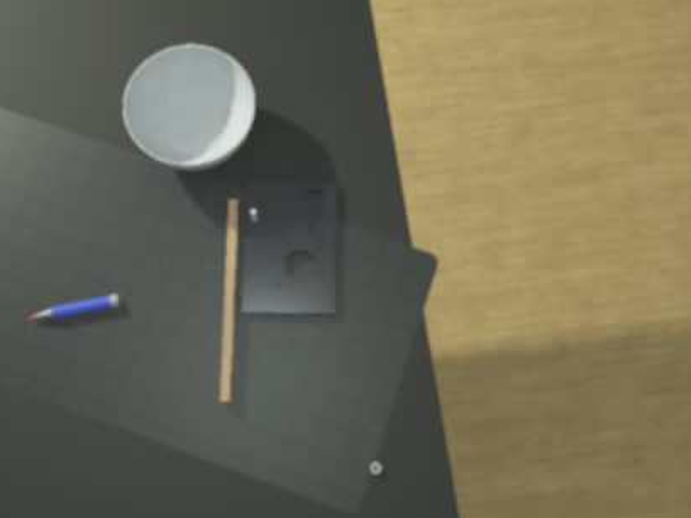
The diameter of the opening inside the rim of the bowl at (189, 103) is 14 centimeters.
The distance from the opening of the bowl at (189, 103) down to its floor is 7 centimeters.
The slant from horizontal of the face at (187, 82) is 50 deg.
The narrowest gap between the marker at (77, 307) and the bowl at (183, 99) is 15 centimeters.
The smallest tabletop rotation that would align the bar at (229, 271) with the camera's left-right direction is 90 deg.
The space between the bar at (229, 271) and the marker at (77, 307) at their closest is 11 centimeters.
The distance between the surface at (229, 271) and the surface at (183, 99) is 22 centimeters.
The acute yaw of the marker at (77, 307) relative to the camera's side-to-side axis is 13 deg.
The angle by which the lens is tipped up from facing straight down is 15 deg.
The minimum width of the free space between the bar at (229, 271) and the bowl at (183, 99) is 4 centimeters.
